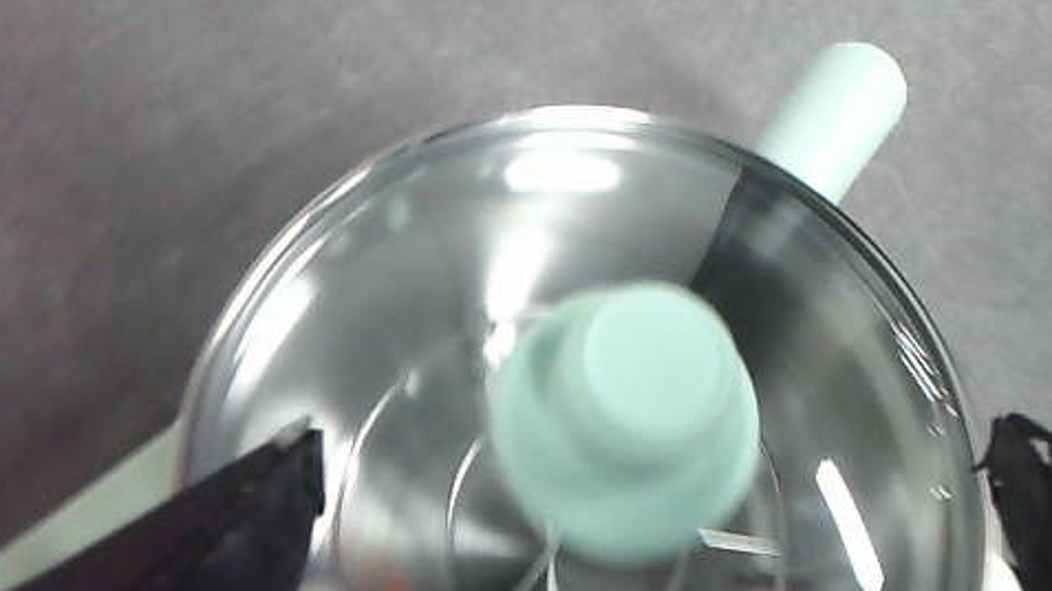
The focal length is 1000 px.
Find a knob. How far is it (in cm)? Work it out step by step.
Pixel: (625, 420)
Opposite edges: (568, 300), (682, 551)
Span in the image = sqrt((682 - 568)^2 + (551 - 300)^2) = 276 px
True span ≈ 4.8 cm
Distance from the camera = focal length * true span / span in the image = 1000 * 4.8 / 276 = 17.4 cm
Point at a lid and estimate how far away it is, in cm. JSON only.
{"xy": [578, 433], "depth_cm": 16.7}
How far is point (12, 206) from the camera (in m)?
0.345
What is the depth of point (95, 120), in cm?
36.8
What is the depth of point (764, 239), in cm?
23.5
